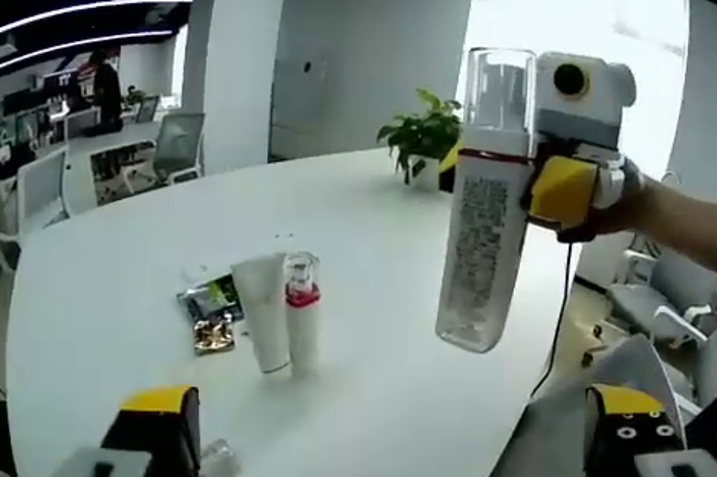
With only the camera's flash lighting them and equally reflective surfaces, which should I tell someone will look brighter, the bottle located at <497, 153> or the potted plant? the bottle
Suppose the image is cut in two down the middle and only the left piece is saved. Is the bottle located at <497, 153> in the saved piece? no
